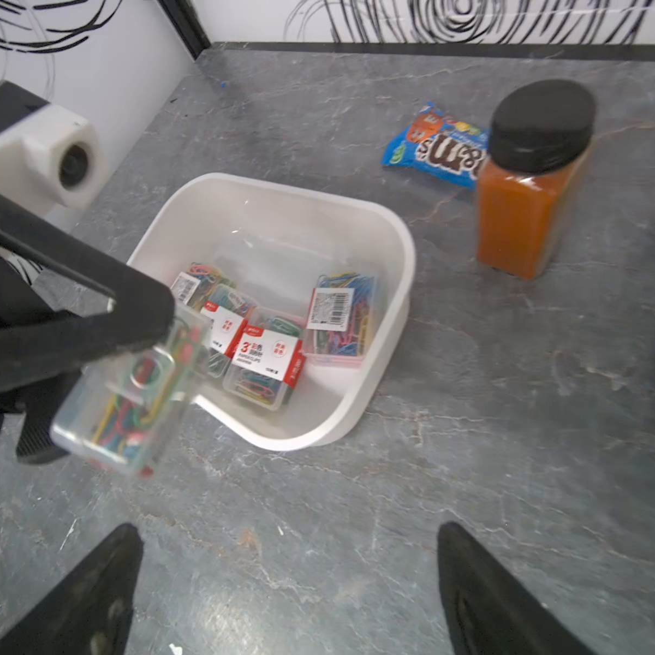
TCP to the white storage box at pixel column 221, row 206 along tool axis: 11.6 inches
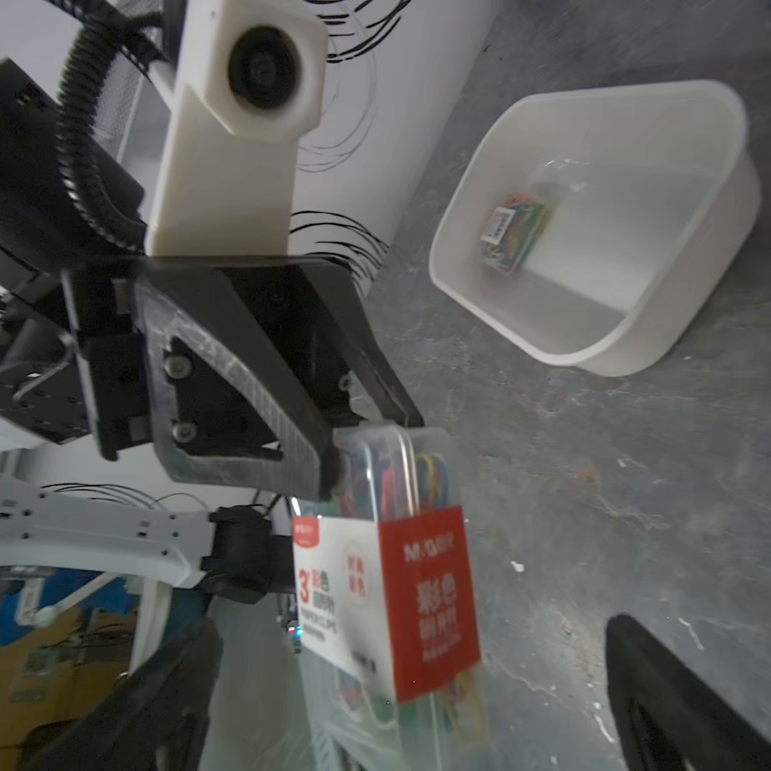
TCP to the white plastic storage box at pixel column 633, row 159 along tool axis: 11.8 inches
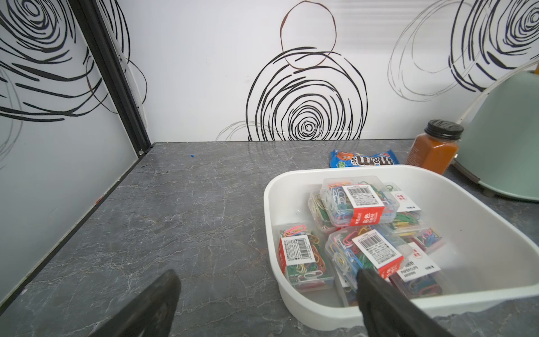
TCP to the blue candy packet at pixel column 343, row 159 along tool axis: 11.1 inches
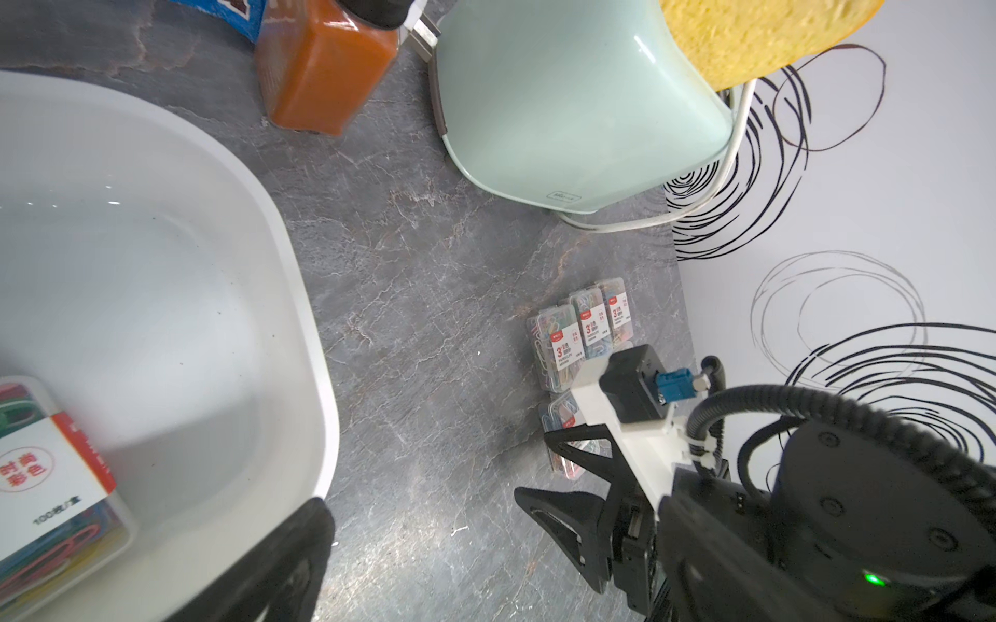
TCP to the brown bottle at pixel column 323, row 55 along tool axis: 4.9 inches
